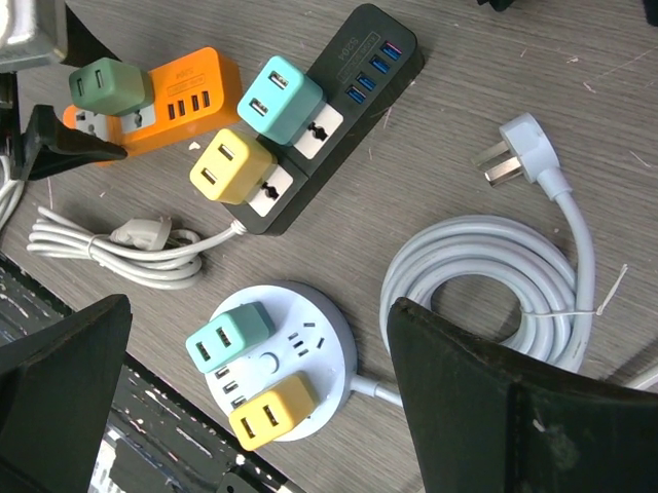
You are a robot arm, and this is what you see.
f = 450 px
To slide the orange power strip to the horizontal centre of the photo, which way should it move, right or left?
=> right
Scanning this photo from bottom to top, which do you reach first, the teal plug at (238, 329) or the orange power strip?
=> the teal plug
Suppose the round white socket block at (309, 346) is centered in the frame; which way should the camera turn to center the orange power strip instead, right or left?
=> left
